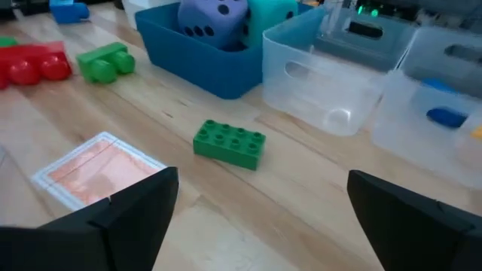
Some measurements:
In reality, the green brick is 1.4 inches wide.
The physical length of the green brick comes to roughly 2.5 inches.
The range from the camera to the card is 7.9 inches.
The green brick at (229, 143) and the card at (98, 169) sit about 4.4 inches from each other.
